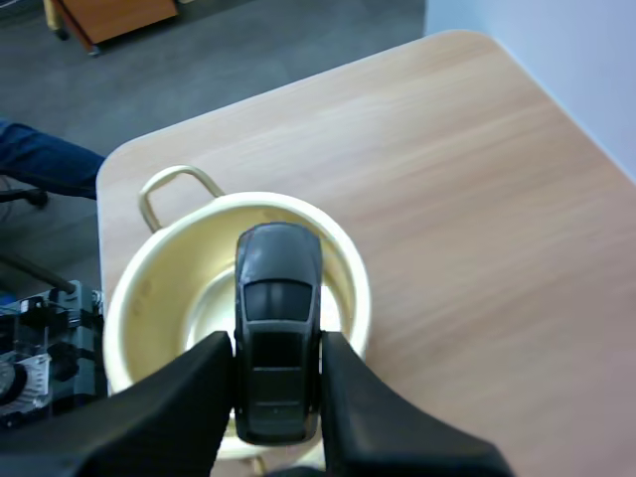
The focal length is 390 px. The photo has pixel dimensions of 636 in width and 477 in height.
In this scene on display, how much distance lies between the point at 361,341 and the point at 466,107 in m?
0.278

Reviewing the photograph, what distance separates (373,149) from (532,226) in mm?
155

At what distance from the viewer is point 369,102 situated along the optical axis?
0.400 meters

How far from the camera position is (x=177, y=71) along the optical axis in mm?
1490

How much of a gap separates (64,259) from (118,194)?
3.120ft

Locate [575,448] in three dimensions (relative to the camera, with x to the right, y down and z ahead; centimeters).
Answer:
(15.8, 12.7, 23.5)

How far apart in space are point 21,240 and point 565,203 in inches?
57.18

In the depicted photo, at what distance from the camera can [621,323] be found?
26.5cm

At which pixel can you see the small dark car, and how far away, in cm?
(277,328), 10.6 cm

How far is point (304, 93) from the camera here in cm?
42.0

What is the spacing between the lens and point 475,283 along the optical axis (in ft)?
0.963

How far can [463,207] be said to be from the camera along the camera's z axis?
0.326 m

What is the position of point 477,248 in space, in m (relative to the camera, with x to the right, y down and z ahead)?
(0.125, 0.005, 0.306)

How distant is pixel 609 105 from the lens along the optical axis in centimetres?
30.4

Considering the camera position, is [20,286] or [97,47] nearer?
[20,286]

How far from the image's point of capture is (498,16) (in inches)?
15.48
